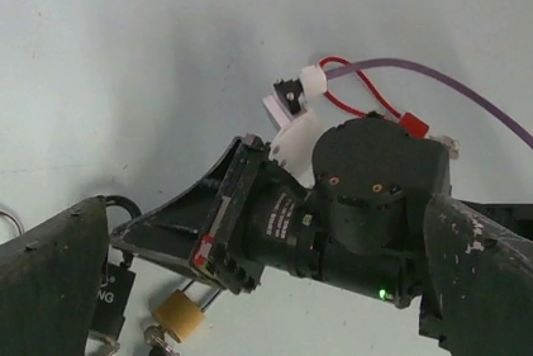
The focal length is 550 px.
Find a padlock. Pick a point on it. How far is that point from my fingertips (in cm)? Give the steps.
Where the fingertips would meet: pixel (265, 211), depth: about 14.9 cm
Padlock: pixel (179, 314), depth: about 39.3 cm
Forward = object depth - fingertip depth = 39.3 - 14.9 = 24.4 cm
Right of the fingertips: about -6.5 cm
Down from the fingertips: about 10.6 cm
Straight-line distance = sqrt(forward^2 + right^2 + down^2) = sqrt(24.4^2 + (-6.5)^2 + 10.6^2) = 27.4 cm
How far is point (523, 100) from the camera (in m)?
0.728
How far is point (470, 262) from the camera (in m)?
0.115
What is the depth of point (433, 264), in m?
0.141
